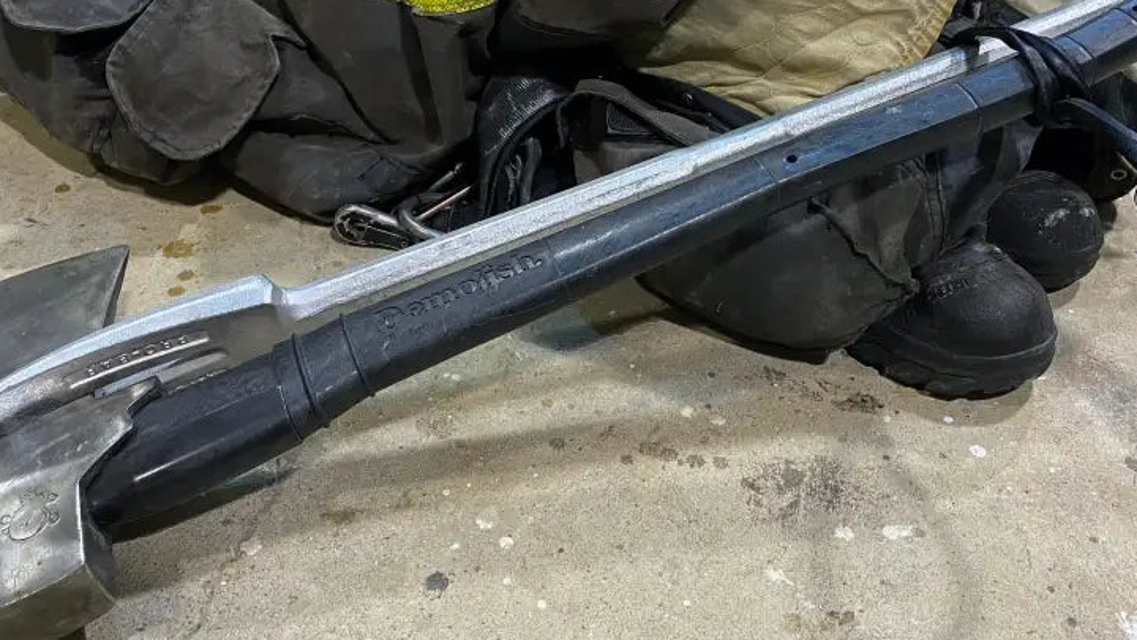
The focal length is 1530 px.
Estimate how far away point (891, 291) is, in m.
0.913
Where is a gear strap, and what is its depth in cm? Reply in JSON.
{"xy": [1095, 119], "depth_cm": 87.8}
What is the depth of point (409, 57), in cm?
99.0
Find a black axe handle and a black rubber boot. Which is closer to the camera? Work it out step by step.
Black axe handle: at (648, 237), depth ≈ 81.1 cm
Black rubber boot: at (965, 327), depth ≈ 91.8 cm
Depths: 81.1 < 91.8
Closer: black axe handle
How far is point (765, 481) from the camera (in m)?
0.889
